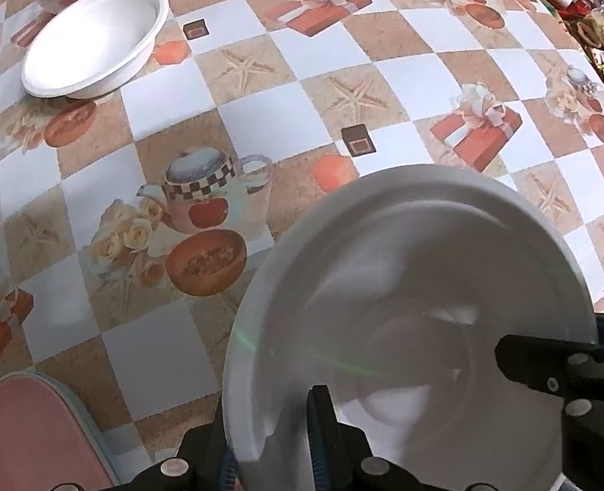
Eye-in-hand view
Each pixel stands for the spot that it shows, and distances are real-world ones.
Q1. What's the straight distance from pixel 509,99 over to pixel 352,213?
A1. approx. 0.274 m

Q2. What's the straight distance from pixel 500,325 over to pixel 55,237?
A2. approx. 0.284 m

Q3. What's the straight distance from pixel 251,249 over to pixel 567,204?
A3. approx. 0.269 m

